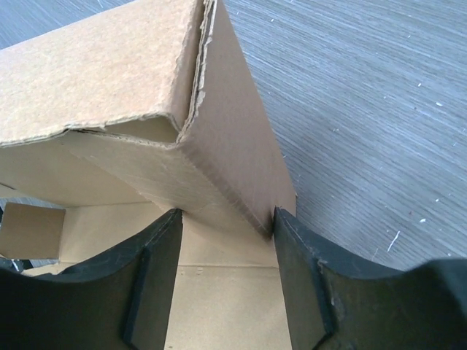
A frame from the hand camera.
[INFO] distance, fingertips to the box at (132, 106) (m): 0.083
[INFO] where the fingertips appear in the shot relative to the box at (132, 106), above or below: below
